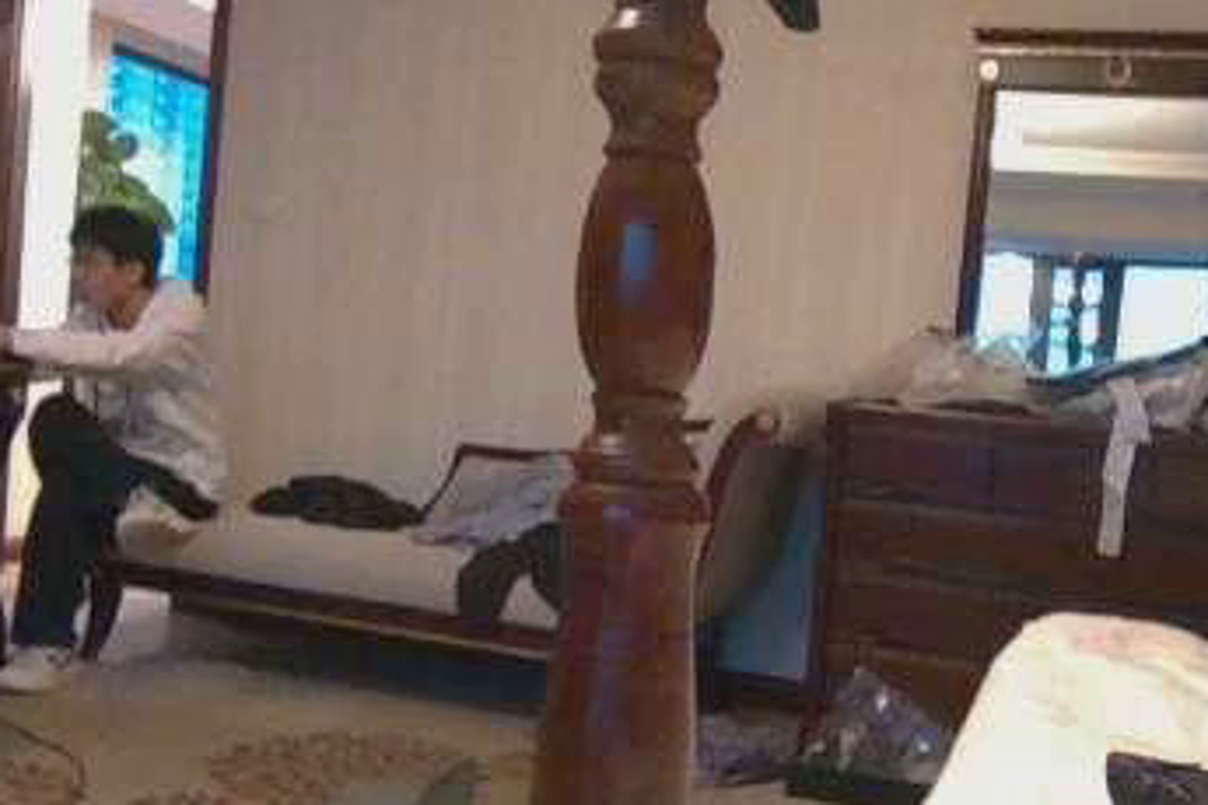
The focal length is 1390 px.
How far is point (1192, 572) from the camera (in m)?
3.182
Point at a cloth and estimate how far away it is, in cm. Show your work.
Position in the image: (141, 376)
Edges: (106, 424), (205, 311)
Span in pixels = √((205 − 106)² + (424 − 311)²) = 150 px
Physical span ≈ 39.2 cm
Distance from the camera = focal length × physical span / span in pixels = 1390 × 39.2 / 150 = 363.3 cm
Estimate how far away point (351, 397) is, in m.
4.325
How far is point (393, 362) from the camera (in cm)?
427.9
